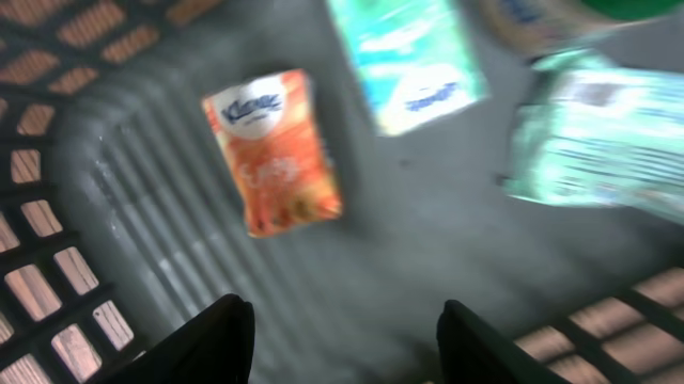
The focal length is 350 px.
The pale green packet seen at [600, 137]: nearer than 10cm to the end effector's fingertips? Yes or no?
no
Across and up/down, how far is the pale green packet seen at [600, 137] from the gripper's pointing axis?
right by 0.125m and up by 0.023m
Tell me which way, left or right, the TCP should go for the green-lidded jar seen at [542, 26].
right
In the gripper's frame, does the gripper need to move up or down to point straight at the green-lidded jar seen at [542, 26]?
up
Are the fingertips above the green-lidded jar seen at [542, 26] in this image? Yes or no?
no
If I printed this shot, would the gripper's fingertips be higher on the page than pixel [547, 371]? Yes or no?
yes
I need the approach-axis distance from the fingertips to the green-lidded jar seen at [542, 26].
0.087m
